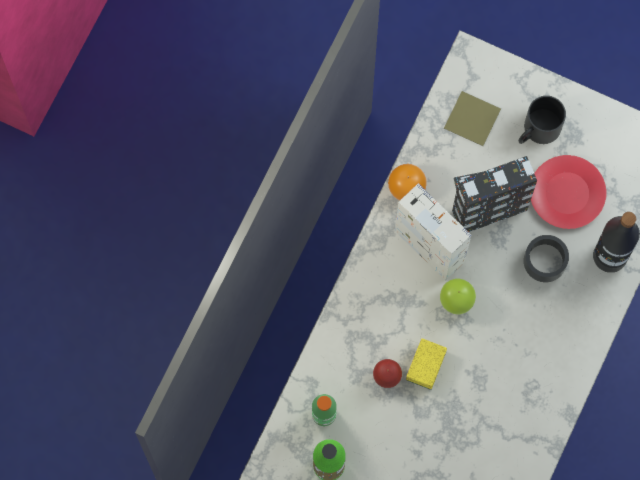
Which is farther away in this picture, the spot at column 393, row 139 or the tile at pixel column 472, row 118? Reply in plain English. Of the spot at column 393, row 139 and the tile at pixel column 472, row 118, the more remote from the camera is the spot at column 393, row 139.
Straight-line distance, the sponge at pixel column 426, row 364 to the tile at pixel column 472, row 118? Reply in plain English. The Euclidean distance from the sponge at pixel column 426, row 364 to the tile at pixel column 472, row 118 measures 0.6m.
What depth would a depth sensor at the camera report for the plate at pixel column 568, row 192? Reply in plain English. From where the picture was taken, the plate at pixel column 568, row 192 is about 4.9m away.
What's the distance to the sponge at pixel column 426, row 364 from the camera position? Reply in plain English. The range from the camera to the sponge at pixel column 426, row 364 is 4.7m.
